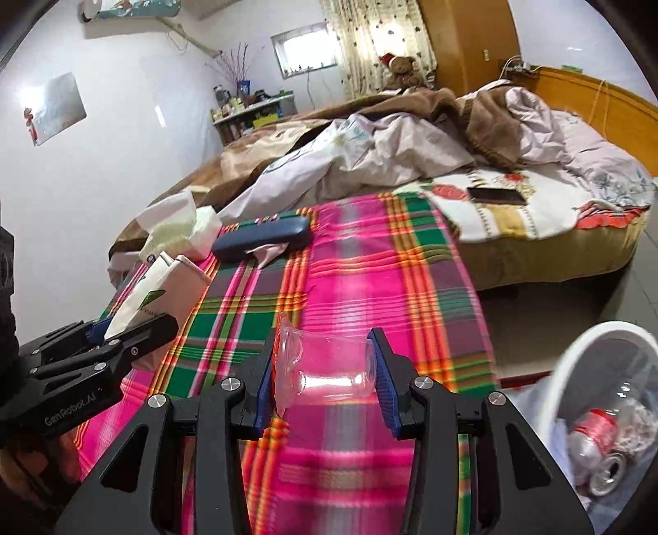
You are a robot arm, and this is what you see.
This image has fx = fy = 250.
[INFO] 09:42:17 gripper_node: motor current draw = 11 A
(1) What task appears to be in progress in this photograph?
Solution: Clearing rubbish from the table.
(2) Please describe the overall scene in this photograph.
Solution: The photograph shows a bedroom with an unmade bed and, in the foreground, a surface covered with a brightly coloured plaid cloth. A black gripper is holding a clear plastic container above the cloth, and a bin containing discarded items stands to the right. A teddy bear, a curtain and a small window are visible in the background.
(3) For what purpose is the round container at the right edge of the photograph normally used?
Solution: Holding rubbish.
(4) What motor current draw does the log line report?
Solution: The log line reports a motor current draw of 11 A.
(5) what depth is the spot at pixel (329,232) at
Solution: About 33.3 cm.
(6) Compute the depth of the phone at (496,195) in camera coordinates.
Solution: 49.7 cm.
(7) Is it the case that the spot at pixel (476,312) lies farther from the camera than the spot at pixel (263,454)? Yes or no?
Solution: yes
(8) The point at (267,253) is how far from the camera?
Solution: 31.5 cm or so.
